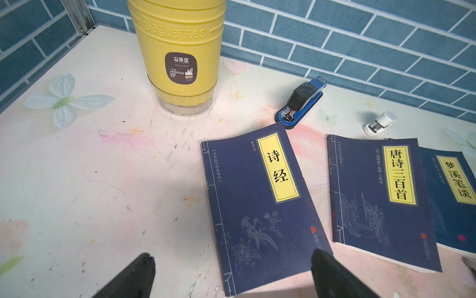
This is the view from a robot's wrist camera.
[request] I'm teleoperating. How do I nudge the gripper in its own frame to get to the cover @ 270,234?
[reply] right by 46 mm, down by 80 mm, forward by 81 mm
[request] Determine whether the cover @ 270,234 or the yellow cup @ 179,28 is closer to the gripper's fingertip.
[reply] the cover
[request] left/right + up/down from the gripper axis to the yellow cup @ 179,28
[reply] left by 56 mm, up by 123 mm
